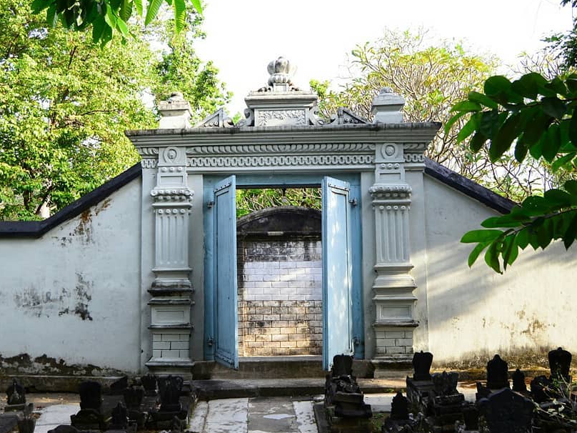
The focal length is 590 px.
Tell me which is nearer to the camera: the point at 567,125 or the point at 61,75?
the point at 567,125

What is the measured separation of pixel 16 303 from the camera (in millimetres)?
8016

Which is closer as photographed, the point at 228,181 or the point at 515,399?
the point at 515,399

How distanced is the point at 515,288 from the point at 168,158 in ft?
16.7

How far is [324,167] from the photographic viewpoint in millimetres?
8241

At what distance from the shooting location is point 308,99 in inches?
325

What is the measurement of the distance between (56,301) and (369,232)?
14.5 feet

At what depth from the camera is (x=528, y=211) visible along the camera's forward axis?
1.50 meters

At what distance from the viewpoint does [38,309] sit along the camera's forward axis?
801 cm

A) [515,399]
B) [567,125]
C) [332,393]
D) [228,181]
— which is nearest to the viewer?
[567,125]

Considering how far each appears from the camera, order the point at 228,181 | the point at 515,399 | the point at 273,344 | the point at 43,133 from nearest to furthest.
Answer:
the point at 515,399
the point at 228,181
the point at 273,344
the point at 43,133

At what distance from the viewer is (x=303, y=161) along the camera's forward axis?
823 centimetres

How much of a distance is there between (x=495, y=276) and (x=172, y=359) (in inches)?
180

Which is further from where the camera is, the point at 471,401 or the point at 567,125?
the point at 471,401

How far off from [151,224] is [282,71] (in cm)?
283

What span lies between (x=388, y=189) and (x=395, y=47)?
1066cm

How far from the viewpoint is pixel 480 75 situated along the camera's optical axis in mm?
17041

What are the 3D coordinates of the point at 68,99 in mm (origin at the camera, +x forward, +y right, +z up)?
(15221, -5675, 3016)

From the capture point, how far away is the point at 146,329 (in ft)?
26.3

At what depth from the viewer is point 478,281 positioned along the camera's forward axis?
26.6ft

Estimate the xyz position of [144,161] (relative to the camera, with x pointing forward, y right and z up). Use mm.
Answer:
(8229, -2011, 773)

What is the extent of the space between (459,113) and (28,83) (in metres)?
13.9

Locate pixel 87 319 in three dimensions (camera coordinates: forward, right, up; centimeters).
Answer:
(801, -275, -140)
